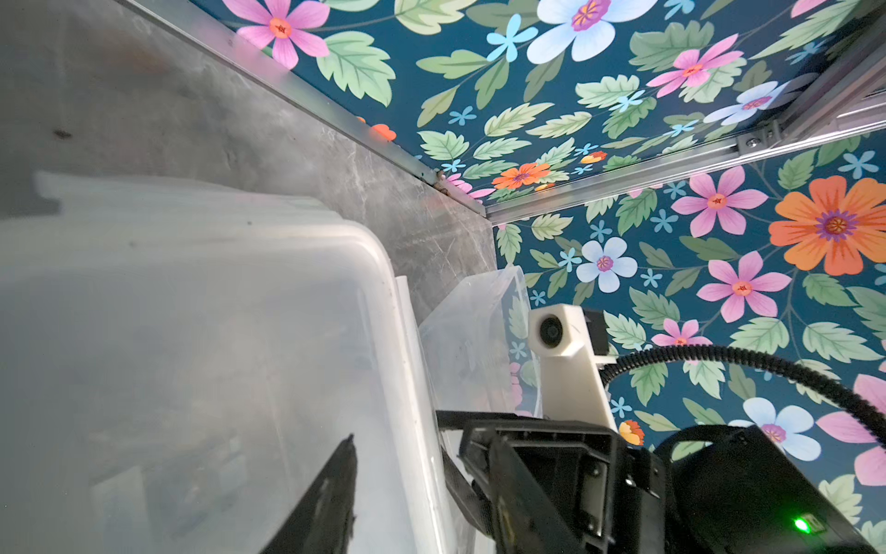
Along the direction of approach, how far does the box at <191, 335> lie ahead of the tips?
Close to 39 millimetres.

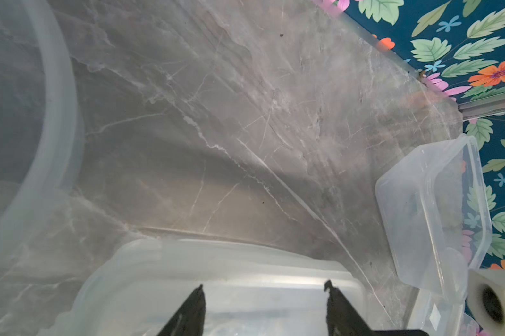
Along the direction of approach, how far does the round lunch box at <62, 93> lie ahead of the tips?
Close to 74 millimetres.

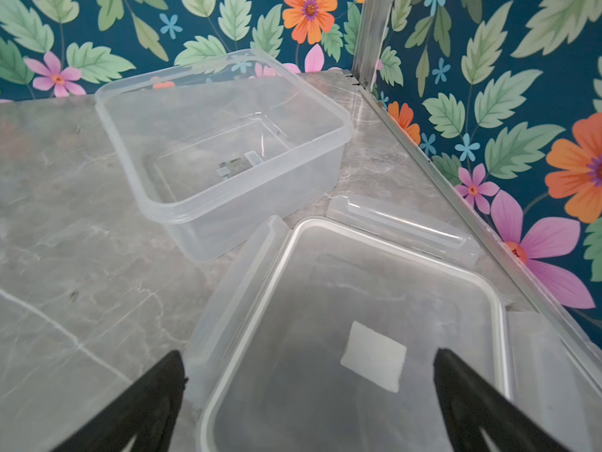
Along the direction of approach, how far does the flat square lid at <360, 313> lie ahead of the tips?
Close to 79 millimetres.

